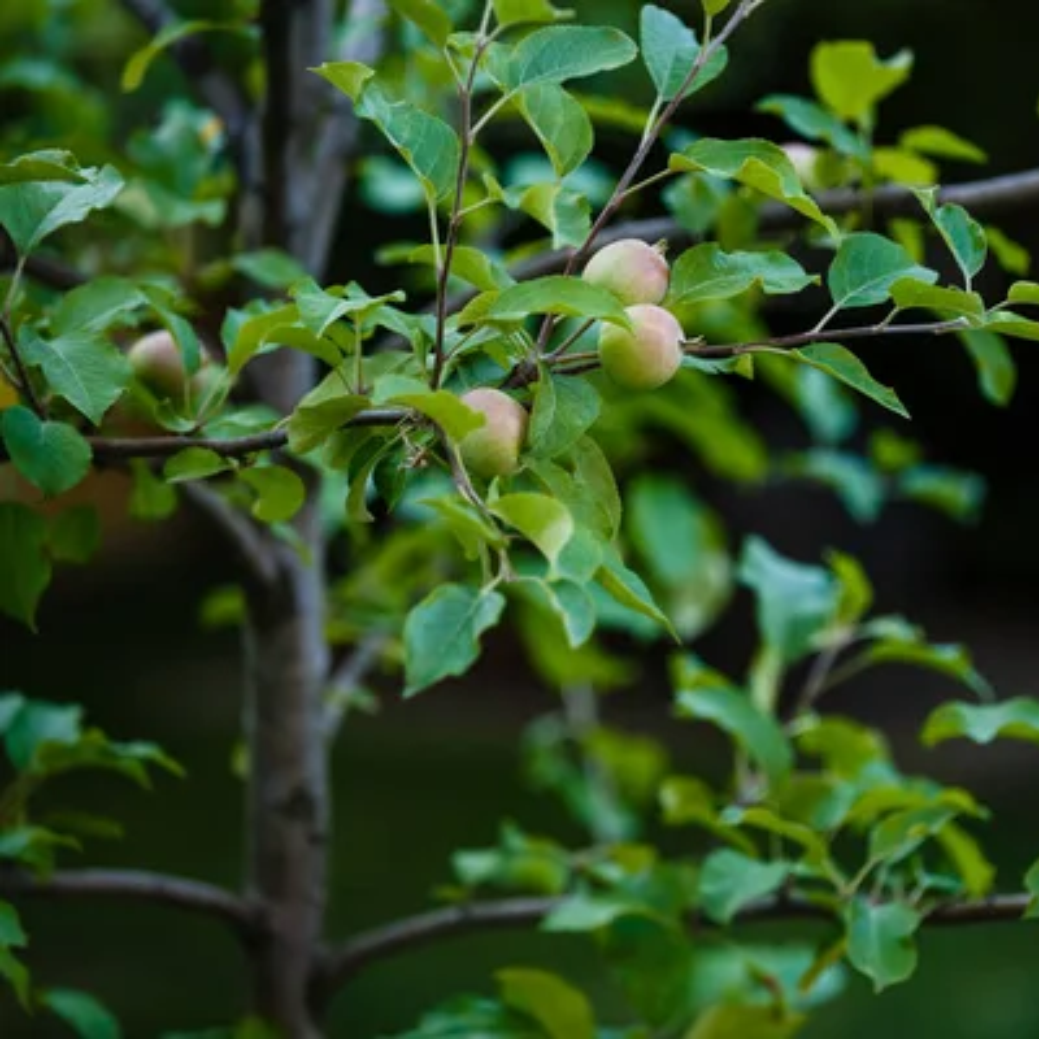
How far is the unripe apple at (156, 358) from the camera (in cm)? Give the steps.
Edges: (161, 329), (161, 394)
True span: about 2.6 cm
Span in the image = 394 - 329 = 65 px
Focal length: about 6340 px
Distance from the camera = focal length * true span / span in the image = 6340 * 2.6 / 65 = 253.6 cm
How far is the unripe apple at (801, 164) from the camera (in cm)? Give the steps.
Edges: (788, 142), (816, 187)
True span: about 2.2 cm
Span in the image = sqrt((816 - 788)^2 + (187 - 142)^2) = 53 px
Distance from the camera = focal length * true span / span in the image = 6340 * 2.2 / 53 = 263.2 cm
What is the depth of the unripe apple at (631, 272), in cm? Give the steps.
Edges: (581, 274), (670, 274)
True span: about 3.3 cm
Span in the image = 670 - 581 = 89 px
Distance from the camera = focal length * true span / span in the image = 6340 * 3.3 / 89 = 235.1 cm
